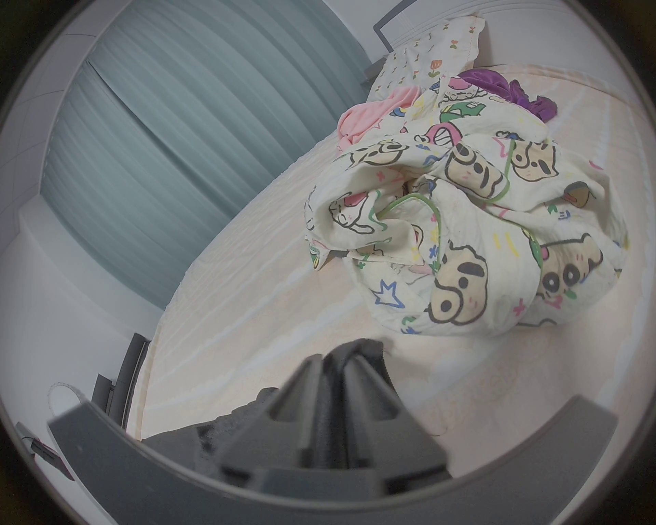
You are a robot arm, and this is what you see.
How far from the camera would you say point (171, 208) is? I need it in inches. 46 in.
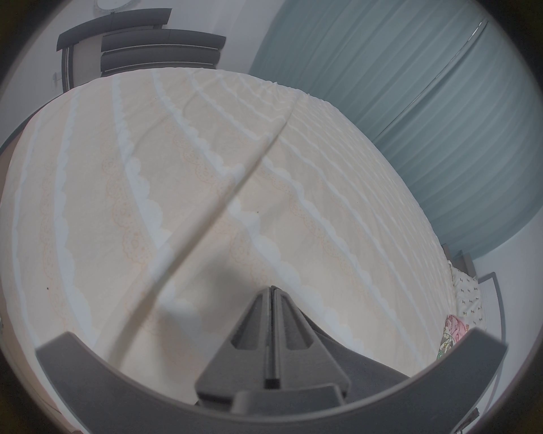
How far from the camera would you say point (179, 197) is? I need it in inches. 4 in.
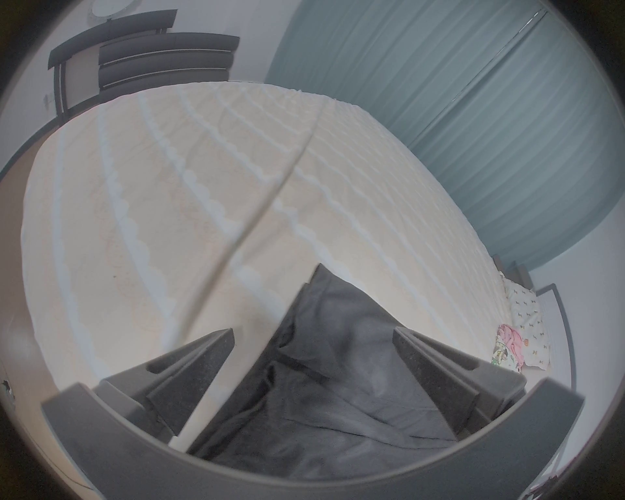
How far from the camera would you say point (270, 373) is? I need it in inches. 4 in.
